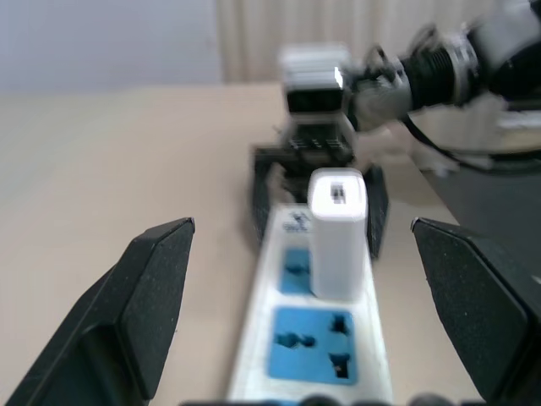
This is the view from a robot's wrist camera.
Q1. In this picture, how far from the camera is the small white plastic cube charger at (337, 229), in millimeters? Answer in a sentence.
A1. Looking through the camera, the small white plastic cube charger at (337, 229) is about 131 millimeters away.

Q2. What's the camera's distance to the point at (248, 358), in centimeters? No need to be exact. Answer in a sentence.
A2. The estimated depth of the point at (248, 358) from the camera is 13 centimeters.

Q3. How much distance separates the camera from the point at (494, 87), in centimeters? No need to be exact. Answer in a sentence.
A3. In this image, the depth of the point at (494, 87) is roughly 28 centimeters.

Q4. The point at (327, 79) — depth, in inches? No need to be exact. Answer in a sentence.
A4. From where the picture was taken, the point at (327, 79) is about 8 inches away.

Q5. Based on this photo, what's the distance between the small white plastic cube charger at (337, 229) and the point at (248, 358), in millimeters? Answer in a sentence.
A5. From the small white plastic cube charger at (337, 229) to the point at (248, 358) it is 62 millimeters.

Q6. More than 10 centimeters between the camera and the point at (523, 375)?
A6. No

